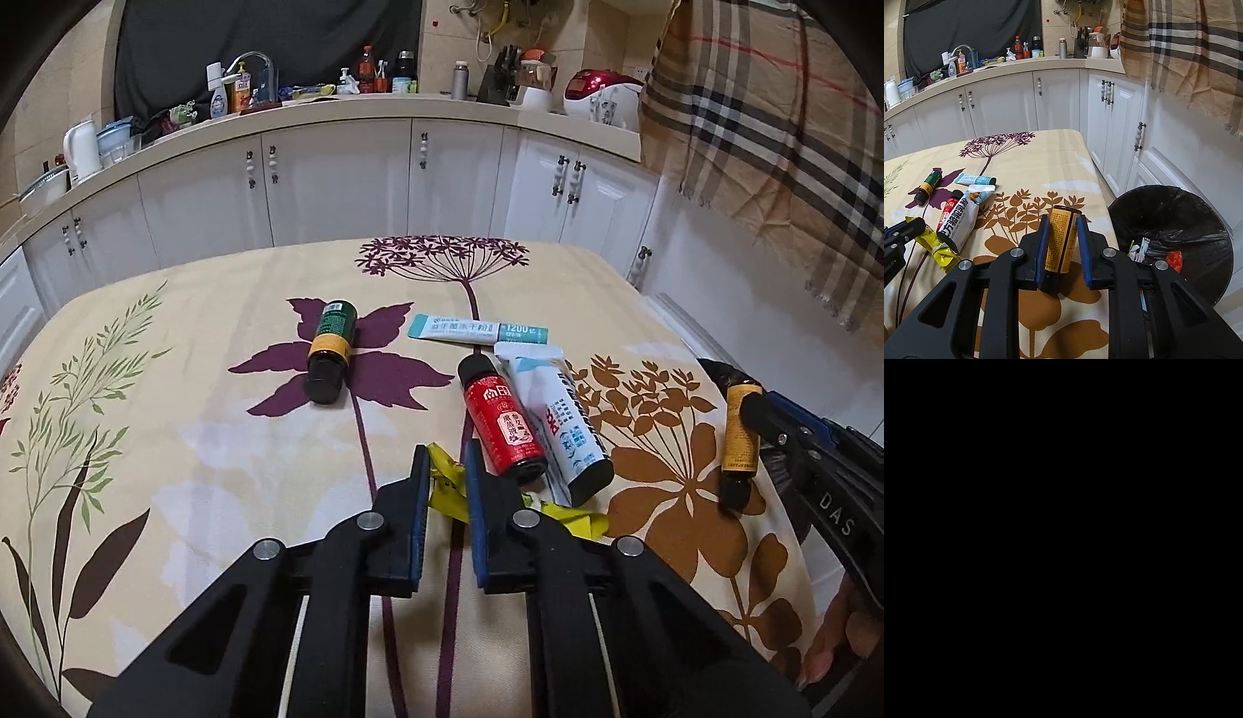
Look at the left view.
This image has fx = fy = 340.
Please check if the green-and-yellow bottle at (330, 352)'s width goes beyond 4 centimeters. True or false?
false
camera to the white-and-blue tube at (564, 420) distance pls
Answer in centimetres.
13.5
Of the crumpled yellow wrapper at (450, 489) and the green-and-yellow bottle at (330, 352), which sits deeper in the scene?
green-and-yellow bottle
